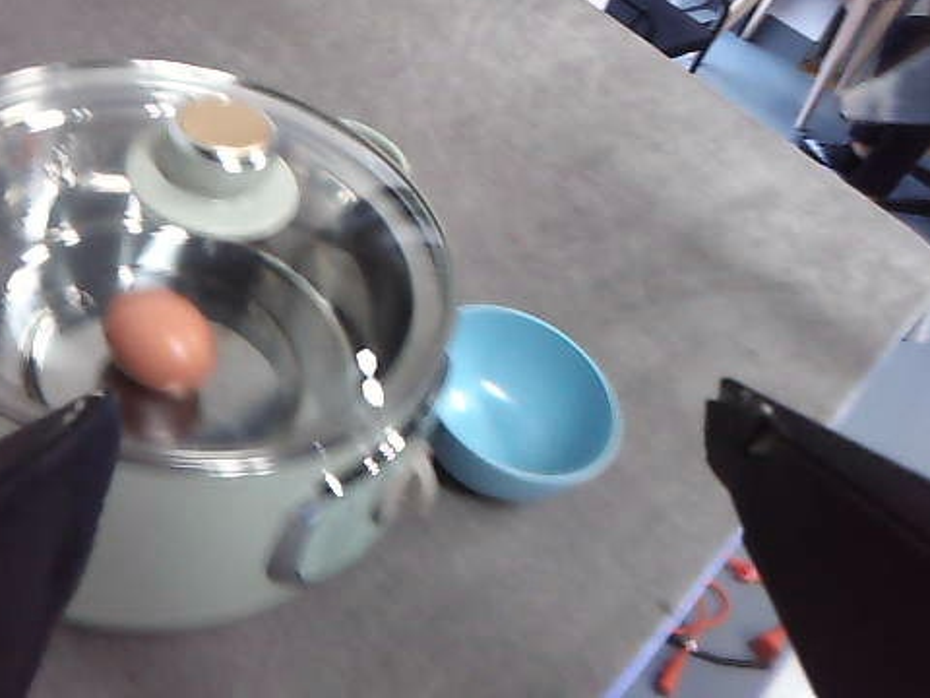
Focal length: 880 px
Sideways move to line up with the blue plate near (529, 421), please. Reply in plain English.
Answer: In the left-right direction, the blue plate is displaced from the claw by 6.7cm right.
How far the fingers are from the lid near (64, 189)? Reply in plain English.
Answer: The separation between the fingertips and the lid measures 34.2cm.
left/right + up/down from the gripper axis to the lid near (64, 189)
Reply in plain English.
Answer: In the tool frame, pointing the fingers straight at the lid near (64, 189) calls for a shift of 17.0cm left and 5.7cm down.
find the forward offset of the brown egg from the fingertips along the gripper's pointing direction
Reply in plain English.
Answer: The forward distance from the fingertips along the gripper's axis to the brown egg is 24.0cm.
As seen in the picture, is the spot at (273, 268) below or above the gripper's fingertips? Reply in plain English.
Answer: In the picture, the spot at (273, 268) is above the gripper's fingertips.
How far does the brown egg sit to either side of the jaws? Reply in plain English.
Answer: The arm's lateral step to align the jaws with the brown egg is 11.5cm left.
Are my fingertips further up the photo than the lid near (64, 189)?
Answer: No.
